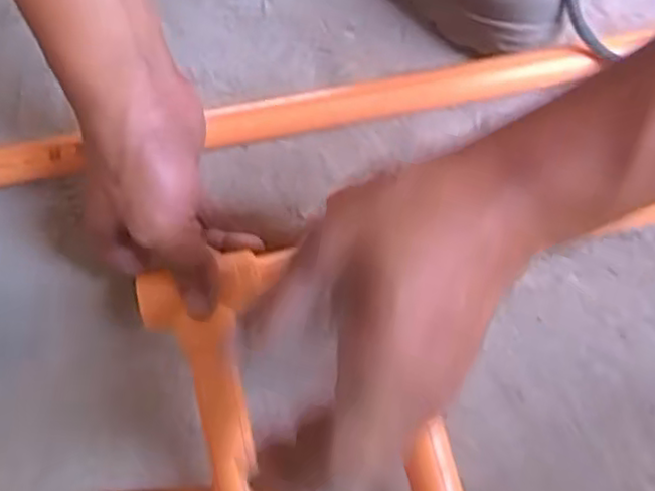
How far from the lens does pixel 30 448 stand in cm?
38.4

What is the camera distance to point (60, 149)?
408mm

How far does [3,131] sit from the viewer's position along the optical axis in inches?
17.35

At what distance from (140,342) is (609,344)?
0.925 ft

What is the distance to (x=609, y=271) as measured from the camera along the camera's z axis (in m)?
0.456

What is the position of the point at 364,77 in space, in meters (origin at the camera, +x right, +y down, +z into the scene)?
(0.024, -0.116, 0.482)

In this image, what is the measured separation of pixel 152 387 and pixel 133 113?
0.173m

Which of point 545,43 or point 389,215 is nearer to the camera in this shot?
point 389,215

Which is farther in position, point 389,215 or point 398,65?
point 398,65

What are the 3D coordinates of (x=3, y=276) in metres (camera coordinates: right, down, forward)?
(-0.205, 0.020, 0.409)

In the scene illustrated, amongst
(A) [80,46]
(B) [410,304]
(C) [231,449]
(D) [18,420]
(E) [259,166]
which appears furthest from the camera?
(E) [259,166]

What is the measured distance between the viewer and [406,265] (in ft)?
0.815

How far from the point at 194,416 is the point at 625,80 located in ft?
0.921

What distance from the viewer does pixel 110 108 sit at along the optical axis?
310mm

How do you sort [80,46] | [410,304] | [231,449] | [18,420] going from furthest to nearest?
1. [18,420]
2. [231,449]
3. [80,46]
4. [410,304]

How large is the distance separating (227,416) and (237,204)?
145mm

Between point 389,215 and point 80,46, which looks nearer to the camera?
point 389,215

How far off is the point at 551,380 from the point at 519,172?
0.222 m

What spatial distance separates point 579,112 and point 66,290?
1.002 ft

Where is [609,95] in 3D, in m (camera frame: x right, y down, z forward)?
(0.092, -0.051, 0.246)

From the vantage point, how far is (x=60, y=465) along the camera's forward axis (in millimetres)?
383

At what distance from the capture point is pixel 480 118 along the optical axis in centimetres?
48.0

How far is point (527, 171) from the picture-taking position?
0.253 m
